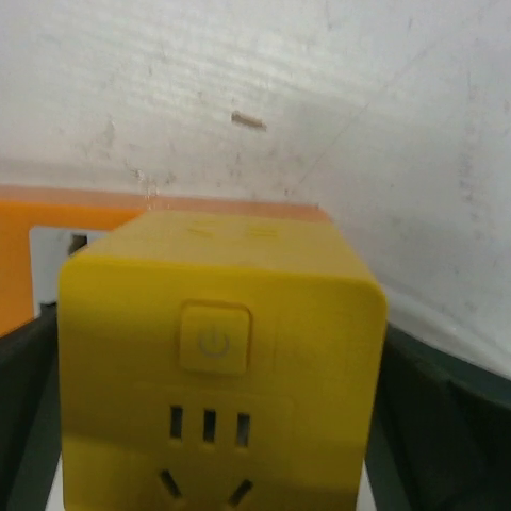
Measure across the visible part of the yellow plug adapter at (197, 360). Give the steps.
Real size ≈ 5.9 cm
Edge pixels: (60, 360), (379, 360)
Size in pixels = 379 - 60 = 319 px
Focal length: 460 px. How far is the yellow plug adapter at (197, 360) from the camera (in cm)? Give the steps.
Distance = focal length * real size / size in pixels = 460 * 5.9 / 319 = 8.5 cm
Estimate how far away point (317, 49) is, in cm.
15.0
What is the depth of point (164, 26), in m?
0.155
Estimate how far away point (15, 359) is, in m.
0.100
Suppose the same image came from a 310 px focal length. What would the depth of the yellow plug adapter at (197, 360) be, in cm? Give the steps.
Distance = focal length * real size / size in pixels = 310 * 5.9 / 319 = 5.7 cm
